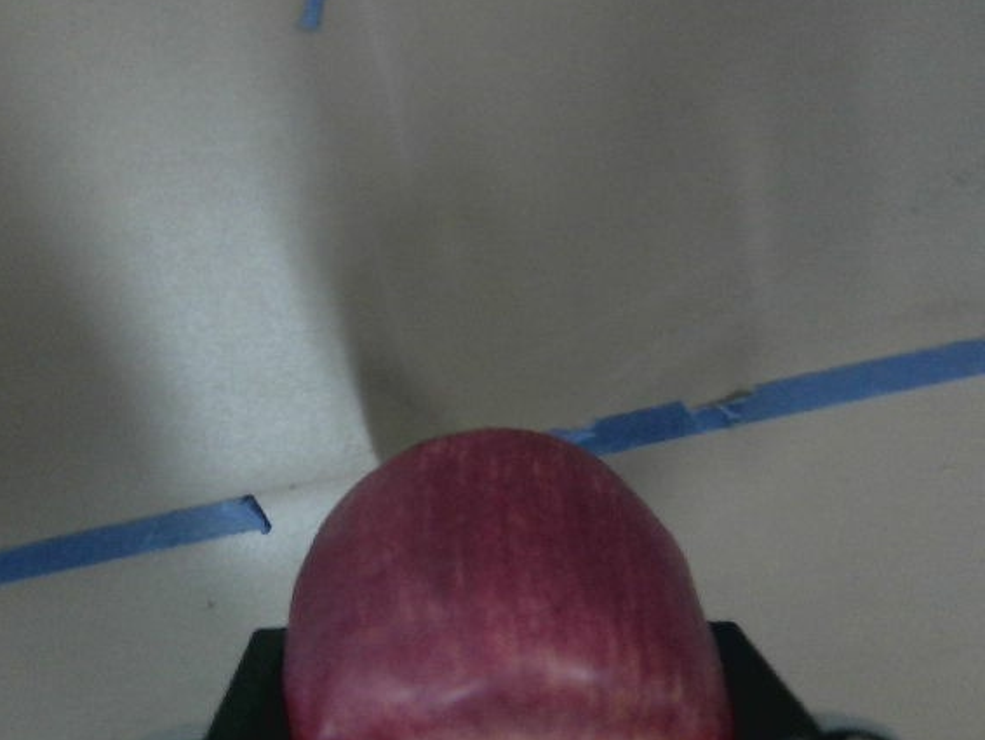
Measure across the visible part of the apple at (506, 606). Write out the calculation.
Actual size ≈ 6.9 cm
Edge pixels: (291, 606), (700, 606)
Size in the image = 700 - 291 = 409 px
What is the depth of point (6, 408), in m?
0.181
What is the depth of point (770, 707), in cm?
12.0
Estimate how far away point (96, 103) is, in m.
0.153
